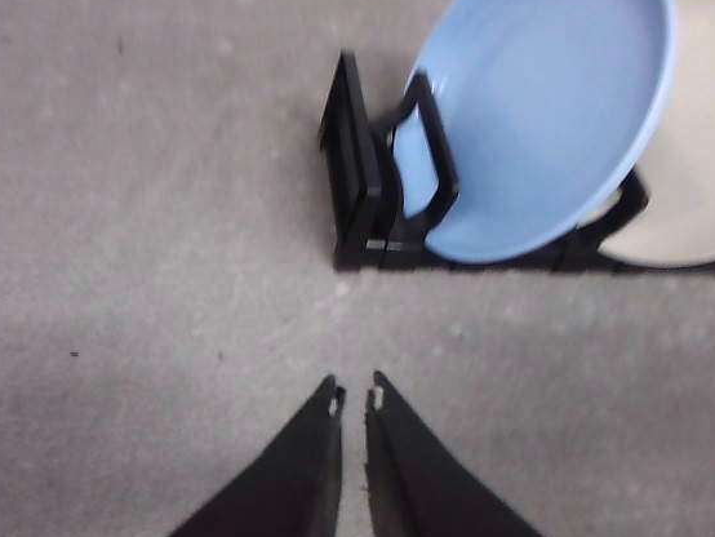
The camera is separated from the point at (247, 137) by 42.0 cm.
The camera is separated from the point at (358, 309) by 36.4 cm.
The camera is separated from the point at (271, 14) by 50.4 cm.
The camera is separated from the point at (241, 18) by 49.2 cm.
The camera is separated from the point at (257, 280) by 35.8 cm.
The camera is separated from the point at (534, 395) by 35.9 cm.
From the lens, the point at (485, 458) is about 32.9 cm away.
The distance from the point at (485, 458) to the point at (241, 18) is 39.4 cm.
